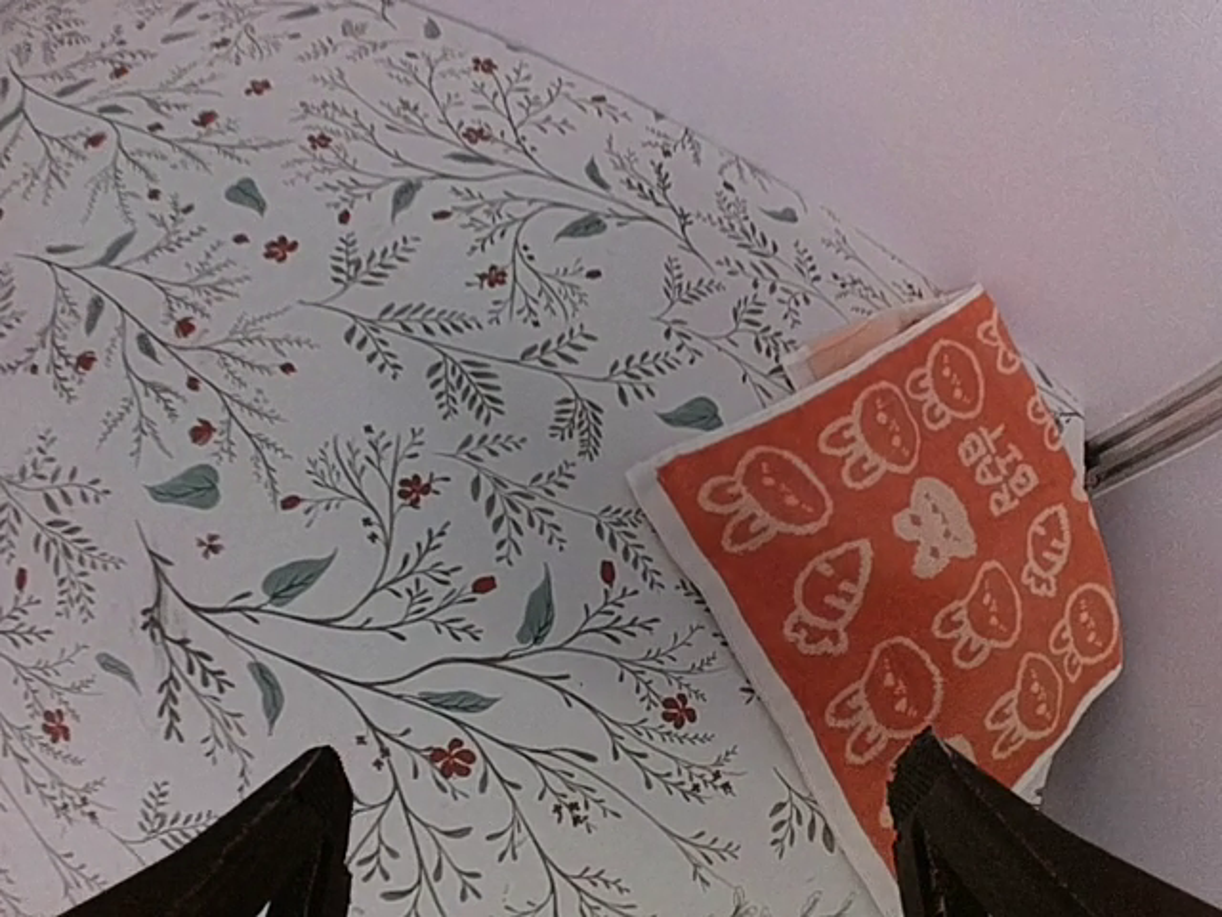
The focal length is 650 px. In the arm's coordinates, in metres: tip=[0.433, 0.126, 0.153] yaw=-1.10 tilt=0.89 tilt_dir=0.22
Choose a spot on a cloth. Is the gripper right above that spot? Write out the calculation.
Cloth: at (884, 535)
Spot straight below the gripper: (510, 751)
Error right in the picture ≈ 0.176 m
Error up in the picture ≈ 0.089 m
Picture right, in the arm's axes = (cos(yaw), sin(yaw)) = (cos(-1.10), sin(-1.10)) = (0.454, -0.891)
Picture up, in the arm's axes = (-sin(yaw), cos(yaw)) = (0.891, 0.454)
Move = error right × picture right + error up × picture up = 0.176 × (0.454, -0.891) + 0.089 × (0.891, 0.454) = (0.159, -0.116) m
New position = tip + move = (0.433, 0.126) + (0.159, -0.116) = (0.592, 0.010) m
Distance to move = √(0.159² + (-0.116)²) = 0.197 m
Lined up (within 0.02 m)? 0.197 ≥ 0.02, so no
